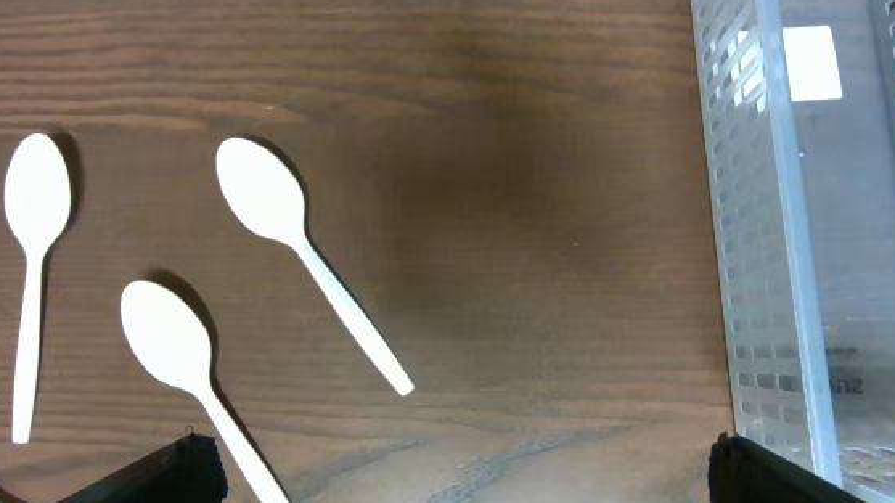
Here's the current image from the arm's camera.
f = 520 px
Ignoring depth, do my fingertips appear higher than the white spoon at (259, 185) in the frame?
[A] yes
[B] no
B

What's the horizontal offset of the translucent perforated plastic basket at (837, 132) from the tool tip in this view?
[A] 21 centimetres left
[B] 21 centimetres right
B

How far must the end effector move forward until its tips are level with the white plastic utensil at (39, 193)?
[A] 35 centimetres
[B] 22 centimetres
B

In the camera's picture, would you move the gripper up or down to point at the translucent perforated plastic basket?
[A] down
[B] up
B

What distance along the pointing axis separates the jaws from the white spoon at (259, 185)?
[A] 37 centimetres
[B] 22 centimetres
B

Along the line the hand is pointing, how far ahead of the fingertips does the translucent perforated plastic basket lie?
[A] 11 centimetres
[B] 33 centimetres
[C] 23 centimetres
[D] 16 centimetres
C

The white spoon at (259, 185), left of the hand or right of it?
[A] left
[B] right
A

